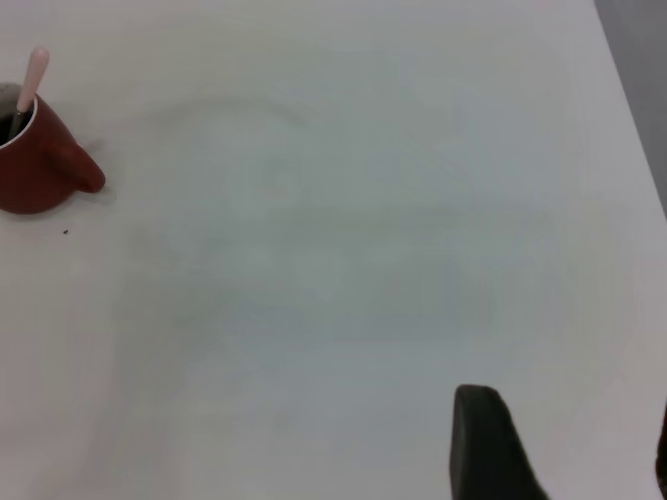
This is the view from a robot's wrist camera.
Looking at this photo, what's the depth of the spot at pixel <318, 29>?
(A) 64.7 cm (B) 31.2 cm
(A)
Is the spot at pixel <470, 255> at less than 83 cm from the camera?
(A) No (B) Yes
(B)
Estimate depth: the spot at pixel <447, 59>.
(A) 62.2 cm (B) 115.6 cm
(A)
quick q: the spot at pixel <303, 375> under 20 cm from the cam?
(A) Yes (B) No
(B)
